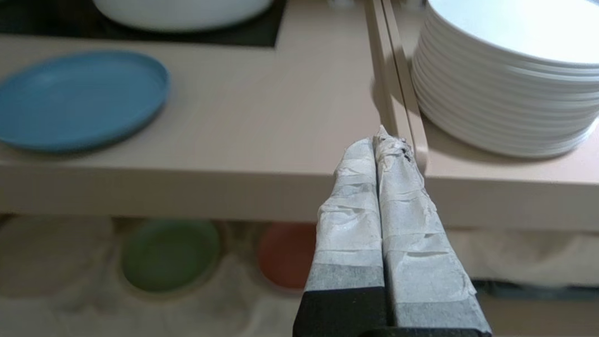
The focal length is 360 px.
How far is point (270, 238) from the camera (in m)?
0.769
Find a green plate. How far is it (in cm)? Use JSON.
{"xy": [171, 249], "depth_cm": 76.2}
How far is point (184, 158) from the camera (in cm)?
37.6
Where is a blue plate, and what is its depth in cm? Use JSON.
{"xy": [79, 101], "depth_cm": 42.9}
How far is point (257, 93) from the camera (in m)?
0.470
